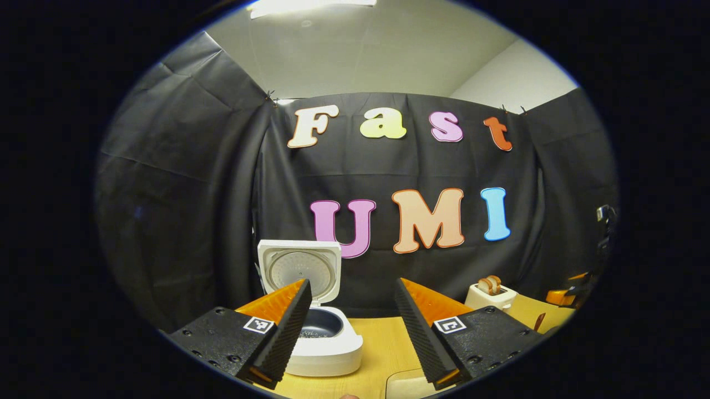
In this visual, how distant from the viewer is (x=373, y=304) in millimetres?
693

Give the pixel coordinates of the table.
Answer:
[383,354]

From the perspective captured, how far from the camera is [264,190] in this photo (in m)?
0.755

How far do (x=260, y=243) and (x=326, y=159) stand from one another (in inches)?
21.27

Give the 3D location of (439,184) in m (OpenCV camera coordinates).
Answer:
(0.371, -0.087, 0.705)

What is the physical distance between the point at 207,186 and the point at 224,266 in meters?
0.358

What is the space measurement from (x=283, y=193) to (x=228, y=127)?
44.4 cm

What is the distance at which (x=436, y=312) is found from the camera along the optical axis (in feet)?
0.264

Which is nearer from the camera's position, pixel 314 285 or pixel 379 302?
pixel 314 285

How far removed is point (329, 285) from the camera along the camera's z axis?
481 millimetres

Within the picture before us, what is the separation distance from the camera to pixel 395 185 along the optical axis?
72.6cm

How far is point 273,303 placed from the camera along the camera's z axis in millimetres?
94

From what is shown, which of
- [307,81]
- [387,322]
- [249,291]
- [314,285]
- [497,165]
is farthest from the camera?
[307,81]

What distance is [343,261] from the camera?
0.721m

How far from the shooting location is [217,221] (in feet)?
1.726

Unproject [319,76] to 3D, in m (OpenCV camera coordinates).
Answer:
(-0.230, -0.941, 0.872)

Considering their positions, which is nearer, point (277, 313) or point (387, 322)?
point (277, 313)

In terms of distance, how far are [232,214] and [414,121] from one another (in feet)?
3.200
